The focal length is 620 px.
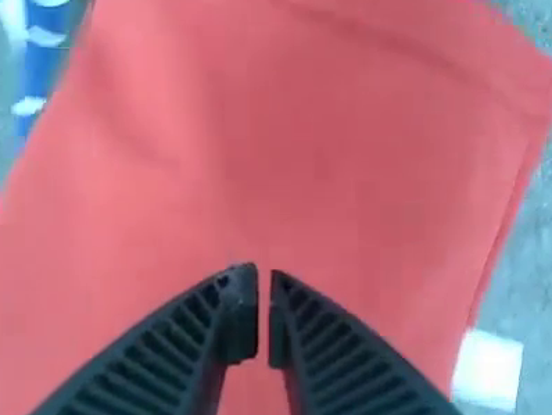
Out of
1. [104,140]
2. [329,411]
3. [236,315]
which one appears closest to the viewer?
[329,411]

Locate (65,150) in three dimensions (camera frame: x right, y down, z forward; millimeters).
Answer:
(-72, -20, 218)

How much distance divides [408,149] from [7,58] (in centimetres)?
16.5

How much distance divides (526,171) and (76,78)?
18.5 cm

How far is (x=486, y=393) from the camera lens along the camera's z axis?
278mm

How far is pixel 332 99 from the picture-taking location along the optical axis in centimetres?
23.3

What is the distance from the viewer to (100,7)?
225 mm

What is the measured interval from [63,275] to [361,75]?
0.417ft

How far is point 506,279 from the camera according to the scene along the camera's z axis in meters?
0.275

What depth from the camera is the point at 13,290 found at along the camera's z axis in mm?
210

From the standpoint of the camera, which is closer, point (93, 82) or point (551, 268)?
point (93, 82)

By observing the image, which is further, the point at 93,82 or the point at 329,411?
the point at 93,82

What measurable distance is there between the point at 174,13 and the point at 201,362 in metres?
0.159

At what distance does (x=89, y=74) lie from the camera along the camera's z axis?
0.224 m

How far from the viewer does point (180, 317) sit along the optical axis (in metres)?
0.117

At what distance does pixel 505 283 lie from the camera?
27.5cm

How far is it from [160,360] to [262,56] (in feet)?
0.502

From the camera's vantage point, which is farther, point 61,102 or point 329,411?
point 61,102

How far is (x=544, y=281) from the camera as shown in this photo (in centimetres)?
27.6

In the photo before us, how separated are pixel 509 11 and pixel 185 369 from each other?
23.2 centimetres

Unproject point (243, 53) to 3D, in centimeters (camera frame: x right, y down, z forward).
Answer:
(-1.2, -5.7, 23.1)

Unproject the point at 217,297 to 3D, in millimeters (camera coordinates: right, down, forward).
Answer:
(-11, 18, 123)

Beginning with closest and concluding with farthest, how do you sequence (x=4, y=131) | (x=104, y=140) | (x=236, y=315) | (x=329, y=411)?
(x=329, y=411) → (x=236, y=315) → (x=104, y=140) → (x=4, y=131)
